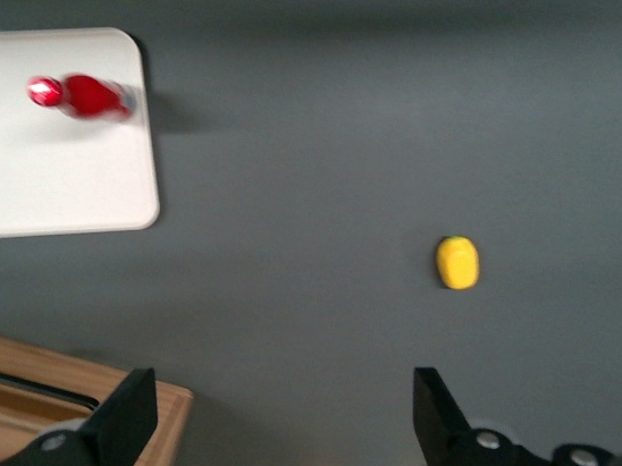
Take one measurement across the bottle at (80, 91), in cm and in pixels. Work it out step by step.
True span ≈ 4.5 cm
Opposite edges: (76, 116), (84, 75)
Span in the image = sqrt((84 - 76)^2 + (116 - 75)^2) = 42 px
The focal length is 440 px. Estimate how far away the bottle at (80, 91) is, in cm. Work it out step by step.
Depth = focal length * true span / span in the image = 440 * 4.5 / 42 = 47.1 cm
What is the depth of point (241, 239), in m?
0.637
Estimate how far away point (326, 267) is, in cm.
65.3
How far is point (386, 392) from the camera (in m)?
0.706
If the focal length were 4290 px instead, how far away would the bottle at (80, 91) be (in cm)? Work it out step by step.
Depth = focal length * true span / span in the image = 4290 * 4.5 / 42 = 459.6 cm
